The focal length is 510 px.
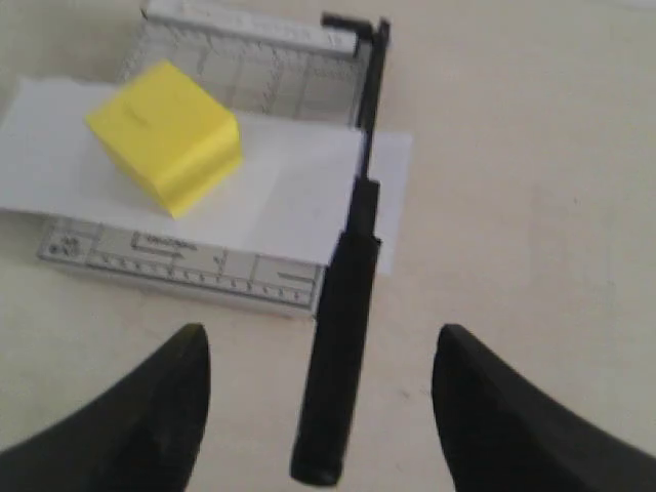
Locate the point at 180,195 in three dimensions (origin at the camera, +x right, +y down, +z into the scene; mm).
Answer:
(-87, -14, 310)

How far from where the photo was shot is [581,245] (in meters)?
0.39

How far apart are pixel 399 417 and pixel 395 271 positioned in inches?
3.87

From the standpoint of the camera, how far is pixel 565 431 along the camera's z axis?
0.250ft

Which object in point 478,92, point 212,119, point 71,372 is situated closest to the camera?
point 212,119

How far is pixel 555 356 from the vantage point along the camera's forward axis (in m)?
0.35

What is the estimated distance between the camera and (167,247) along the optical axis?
0.32 metres

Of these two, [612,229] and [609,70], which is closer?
[612,229]

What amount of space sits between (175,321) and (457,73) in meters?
0.30

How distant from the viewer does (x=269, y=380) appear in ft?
1.10

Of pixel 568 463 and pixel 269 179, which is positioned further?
pixel 269 179

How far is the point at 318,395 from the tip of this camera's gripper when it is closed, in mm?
76

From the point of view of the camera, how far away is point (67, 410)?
1.052 feet

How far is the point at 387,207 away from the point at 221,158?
4.52 inches

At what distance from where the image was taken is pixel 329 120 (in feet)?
1.20

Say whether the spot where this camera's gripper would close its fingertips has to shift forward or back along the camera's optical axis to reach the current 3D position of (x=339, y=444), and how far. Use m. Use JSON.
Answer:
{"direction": "forward", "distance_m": 0.062}

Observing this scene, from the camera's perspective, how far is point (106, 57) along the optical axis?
0.42m

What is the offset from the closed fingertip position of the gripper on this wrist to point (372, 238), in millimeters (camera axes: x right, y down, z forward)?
(22, -25, 109)

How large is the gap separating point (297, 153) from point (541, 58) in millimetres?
247

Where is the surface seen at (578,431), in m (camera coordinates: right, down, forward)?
(0.038, 0.032, 0.077)

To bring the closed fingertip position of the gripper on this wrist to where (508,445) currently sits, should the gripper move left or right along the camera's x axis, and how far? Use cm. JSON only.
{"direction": "right", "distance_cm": 2.9}

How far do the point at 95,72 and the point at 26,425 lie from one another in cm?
26.4

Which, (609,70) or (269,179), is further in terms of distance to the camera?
(609,70)

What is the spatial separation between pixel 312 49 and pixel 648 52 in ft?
1.00

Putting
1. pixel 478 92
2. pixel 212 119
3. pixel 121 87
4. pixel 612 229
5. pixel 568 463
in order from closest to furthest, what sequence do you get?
pixel 568 463
pixel 212 119
pixel 121 87
pixel 612 229
pixel 478 92

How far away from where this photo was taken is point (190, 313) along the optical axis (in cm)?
34.7

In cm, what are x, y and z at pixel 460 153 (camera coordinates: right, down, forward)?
(11.0, -5.2, 40.6)
